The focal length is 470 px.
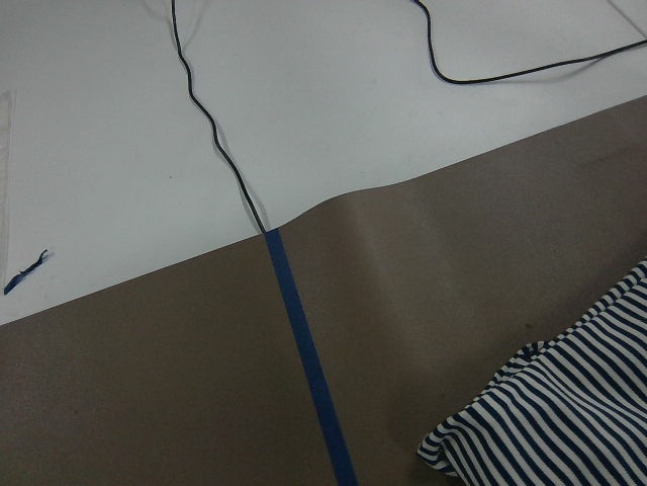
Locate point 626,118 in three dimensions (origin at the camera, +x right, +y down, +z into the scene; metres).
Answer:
(0.200, -0.084, 0.310)

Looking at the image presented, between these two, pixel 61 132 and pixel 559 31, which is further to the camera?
pixel 61 132

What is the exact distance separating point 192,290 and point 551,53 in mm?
434

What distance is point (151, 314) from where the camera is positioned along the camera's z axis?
300 millimetres

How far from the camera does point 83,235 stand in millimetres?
470

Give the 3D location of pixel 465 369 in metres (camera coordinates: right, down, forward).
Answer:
(0.077, 0.067, 0.255)

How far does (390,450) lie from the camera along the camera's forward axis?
0.24m

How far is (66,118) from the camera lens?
1.817 feet

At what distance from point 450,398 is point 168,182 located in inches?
14.13

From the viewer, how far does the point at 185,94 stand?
21.32 inches

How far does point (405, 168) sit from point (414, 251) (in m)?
0.18

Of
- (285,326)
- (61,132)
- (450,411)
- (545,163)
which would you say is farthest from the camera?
(61,132)

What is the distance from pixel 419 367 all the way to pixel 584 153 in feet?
0.58

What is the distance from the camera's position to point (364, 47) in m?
0.53

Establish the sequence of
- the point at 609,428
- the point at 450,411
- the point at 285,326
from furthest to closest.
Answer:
the point at 285,326 → the point at 450,411 → the point at 609,428

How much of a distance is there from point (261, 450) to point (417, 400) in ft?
0.29

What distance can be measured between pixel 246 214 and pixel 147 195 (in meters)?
0.11

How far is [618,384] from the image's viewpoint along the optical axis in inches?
8.87

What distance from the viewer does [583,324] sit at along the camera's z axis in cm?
24.5

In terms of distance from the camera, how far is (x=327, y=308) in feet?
0.93

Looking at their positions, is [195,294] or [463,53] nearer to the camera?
[195,294]

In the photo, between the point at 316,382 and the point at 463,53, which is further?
the point at 463,53

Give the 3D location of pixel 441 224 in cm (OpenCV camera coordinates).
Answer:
(7.4, -1.4, 29.7)
